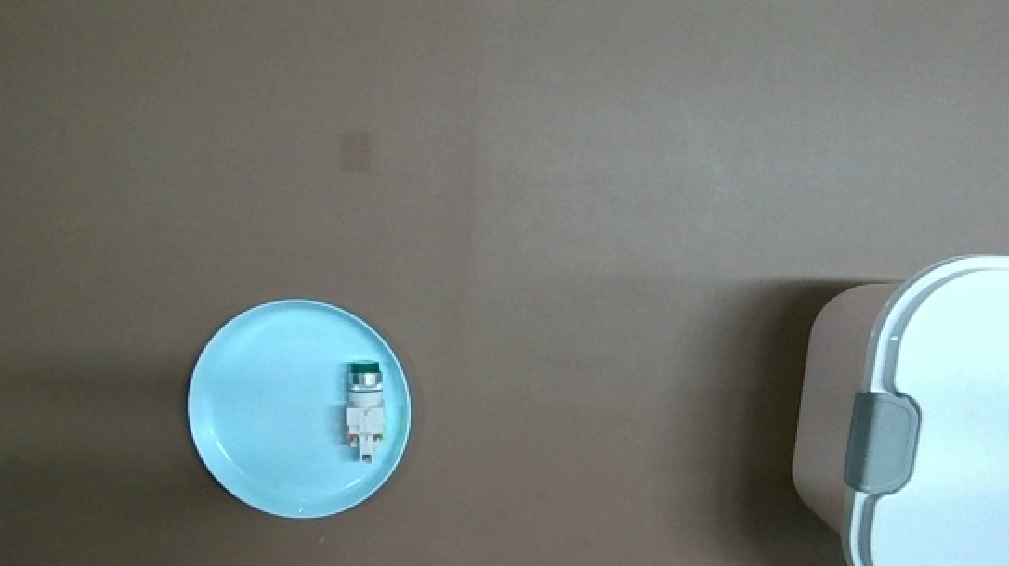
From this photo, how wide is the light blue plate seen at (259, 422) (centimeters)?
Best guess: 18.6 cm.
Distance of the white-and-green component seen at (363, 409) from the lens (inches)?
Estimated at 22.8 in.
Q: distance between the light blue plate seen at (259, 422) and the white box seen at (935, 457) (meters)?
Roughly 0.491 m in a straight line.
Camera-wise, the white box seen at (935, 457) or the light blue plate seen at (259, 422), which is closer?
Pretty sure it's the white box.
